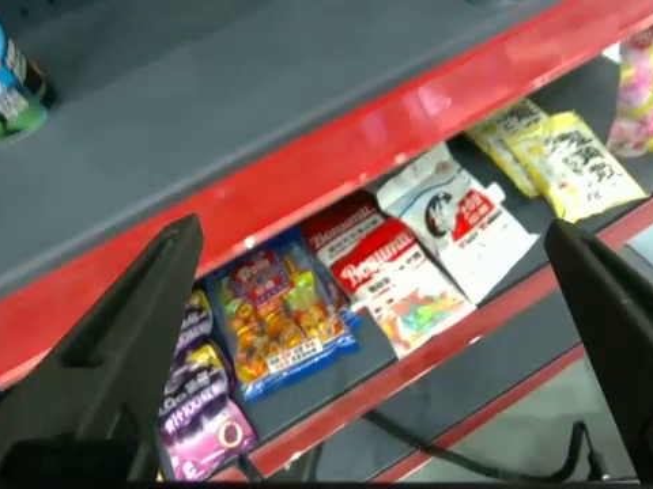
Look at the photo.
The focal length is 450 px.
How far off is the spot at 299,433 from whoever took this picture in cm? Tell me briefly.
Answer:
Its depth is about 56.4 cm.
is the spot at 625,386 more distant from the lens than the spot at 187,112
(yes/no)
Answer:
no
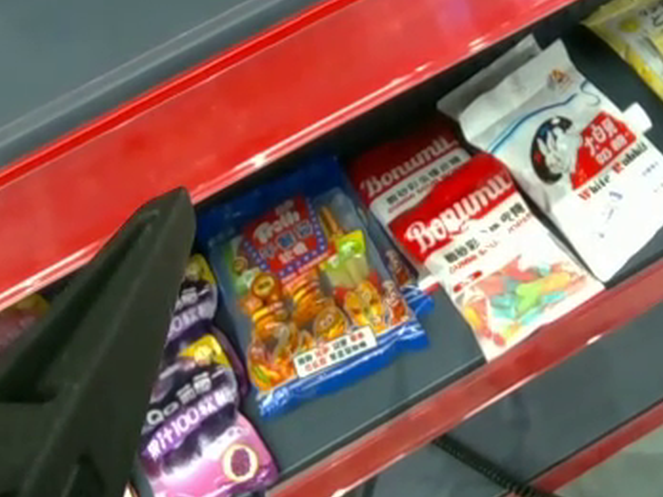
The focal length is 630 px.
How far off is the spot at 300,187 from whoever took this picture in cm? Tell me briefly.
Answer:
Its depth is about 64.7 cm.
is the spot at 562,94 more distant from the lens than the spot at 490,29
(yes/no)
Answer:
yes
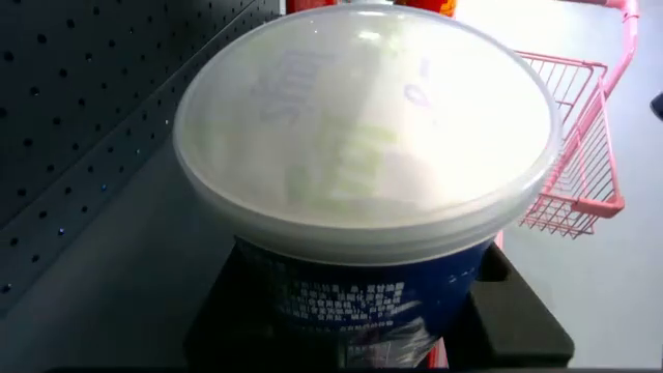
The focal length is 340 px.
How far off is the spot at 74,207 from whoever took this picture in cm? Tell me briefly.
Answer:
Its depth is about 27.1 cm.
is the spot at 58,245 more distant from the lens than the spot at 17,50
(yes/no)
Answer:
yes
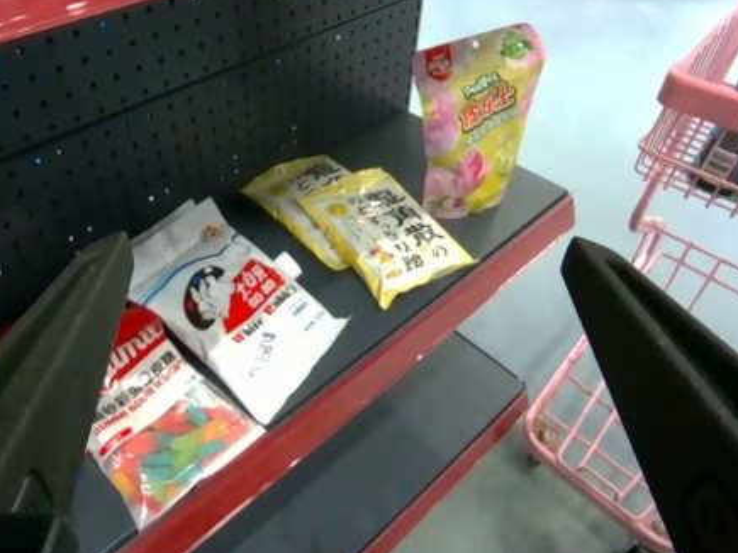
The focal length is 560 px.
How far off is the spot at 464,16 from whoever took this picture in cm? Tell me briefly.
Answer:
Its depth is about 276.0 cm.
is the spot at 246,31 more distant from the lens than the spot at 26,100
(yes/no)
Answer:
yes
